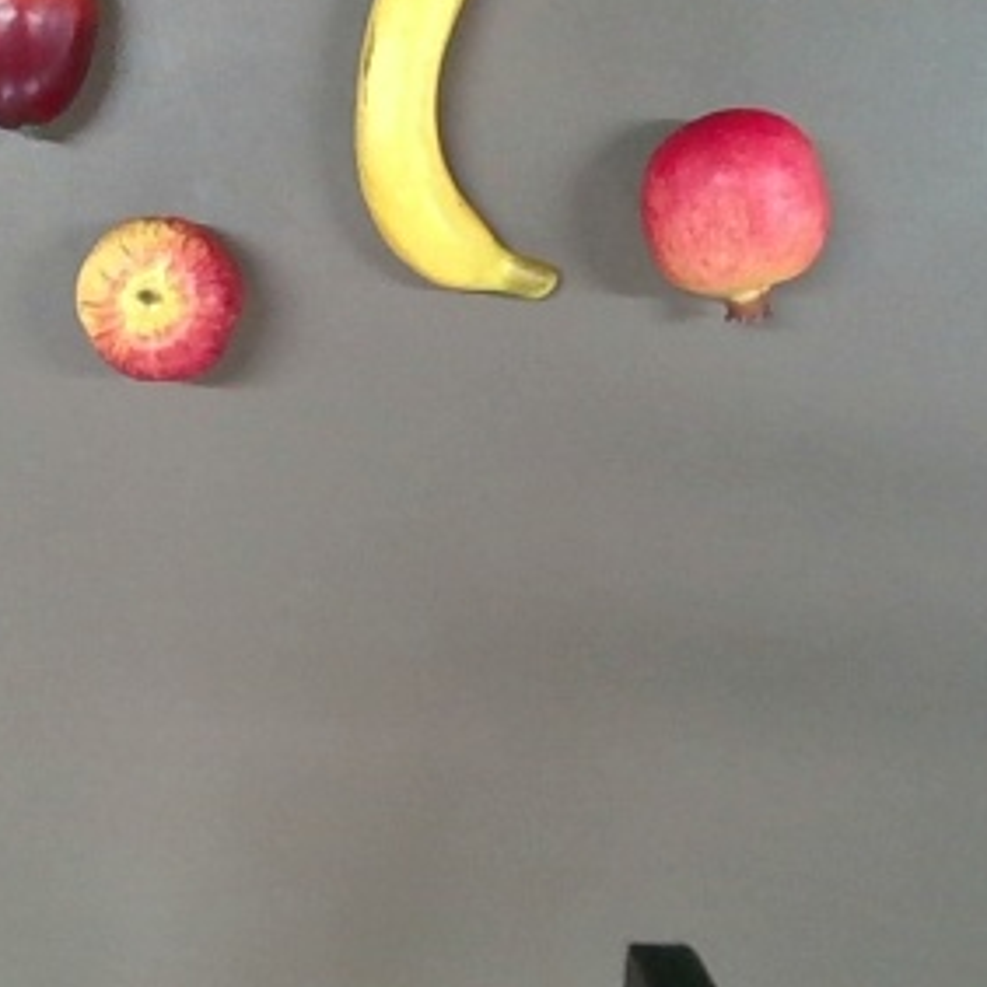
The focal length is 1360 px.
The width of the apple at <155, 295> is 7.1 cm.
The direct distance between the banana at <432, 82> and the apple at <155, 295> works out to 14.8 cm.
